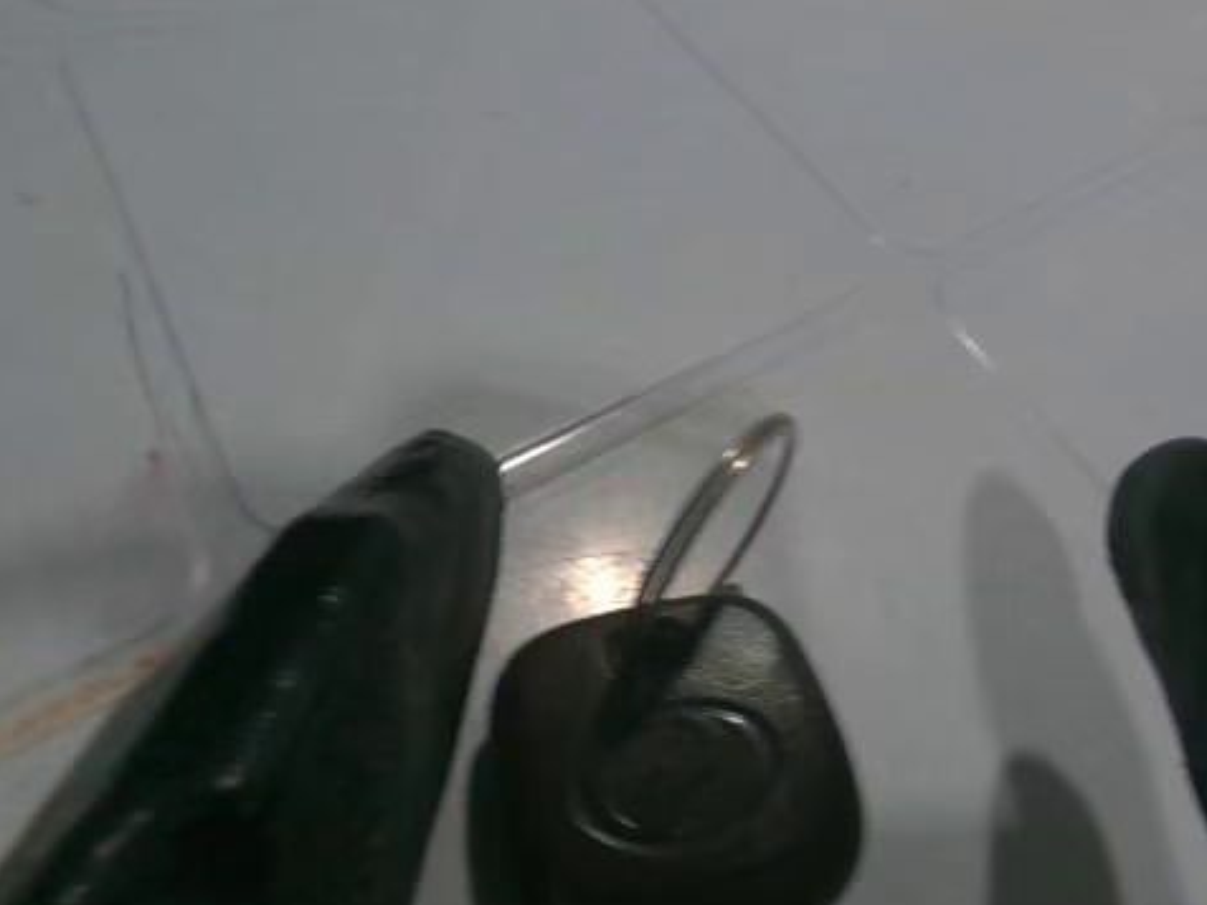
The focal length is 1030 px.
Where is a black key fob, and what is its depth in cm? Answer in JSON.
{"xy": [668, 754], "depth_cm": 9.3}
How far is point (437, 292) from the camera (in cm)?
14.1
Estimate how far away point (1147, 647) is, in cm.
9.9
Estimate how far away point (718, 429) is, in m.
0.14
